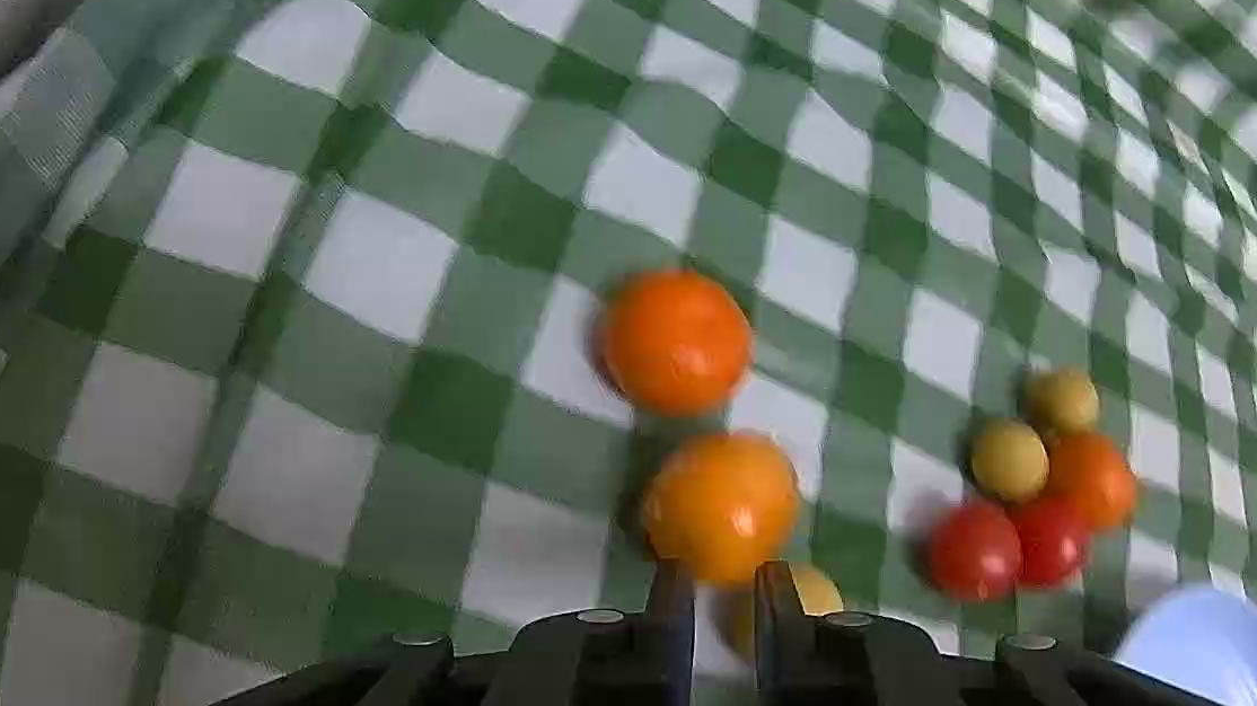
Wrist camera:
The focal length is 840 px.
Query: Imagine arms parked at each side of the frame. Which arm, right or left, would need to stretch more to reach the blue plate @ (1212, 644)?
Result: left
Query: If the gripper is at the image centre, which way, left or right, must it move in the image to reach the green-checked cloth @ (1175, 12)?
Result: right
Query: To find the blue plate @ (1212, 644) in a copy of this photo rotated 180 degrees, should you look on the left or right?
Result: left
